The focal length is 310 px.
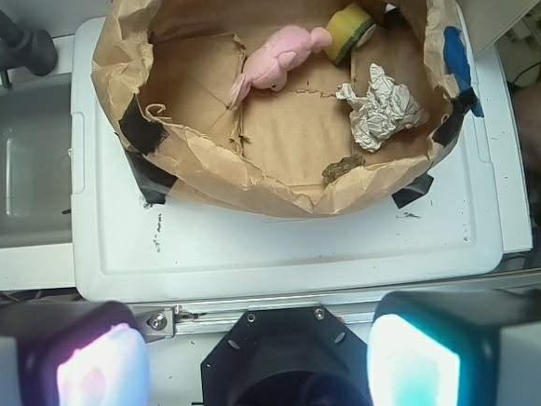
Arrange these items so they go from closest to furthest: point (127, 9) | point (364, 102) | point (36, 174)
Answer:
1. point (127, 9)
2. point (364, 102)
3. point (36, 174)

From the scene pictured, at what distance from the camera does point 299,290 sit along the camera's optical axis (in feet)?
0.888

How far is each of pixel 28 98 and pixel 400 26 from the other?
399 millimetres

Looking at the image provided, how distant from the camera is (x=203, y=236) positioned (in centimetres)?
27.2

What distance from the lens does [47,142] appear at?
12.90 inches

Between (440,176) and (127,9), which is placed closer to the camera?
(127,9)

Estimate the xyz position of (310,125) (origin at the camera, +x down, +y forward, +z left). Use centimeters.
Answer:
(-7.1, 28.7, -3.7)

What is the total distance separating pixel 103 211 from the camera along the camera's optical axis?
0.890 feet

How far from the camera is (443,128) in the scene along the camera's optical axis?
169 mm

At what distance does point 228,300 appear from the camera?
0.268 metres

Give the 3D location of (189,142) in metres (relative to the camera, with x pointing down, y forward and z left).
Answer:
(-0.033, 0.164, 0.044)

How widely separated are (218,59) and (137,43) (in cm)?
10.6

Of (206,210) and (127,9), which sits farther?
(206,210)

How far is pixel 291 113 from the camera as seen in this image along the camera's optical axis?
0.288 metres

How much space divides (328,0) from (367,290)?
0.273 metres

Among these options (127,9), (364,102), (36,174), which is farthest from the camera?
(36,174)

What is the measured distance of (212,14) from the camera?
0.288 m

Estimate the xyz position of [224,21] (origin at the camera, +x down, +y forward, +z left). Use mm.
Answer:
(-176, 294, 43)

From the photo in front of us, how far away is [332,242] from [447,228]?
0.107m

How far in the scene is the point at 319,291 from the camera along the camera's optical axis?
0.895 ft

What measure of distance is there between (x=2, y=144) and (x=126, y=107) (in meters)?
0.280

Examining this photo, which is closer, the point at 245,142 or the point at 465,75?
the point at 465,75

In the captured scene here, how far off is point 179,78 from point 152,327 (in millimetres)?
230
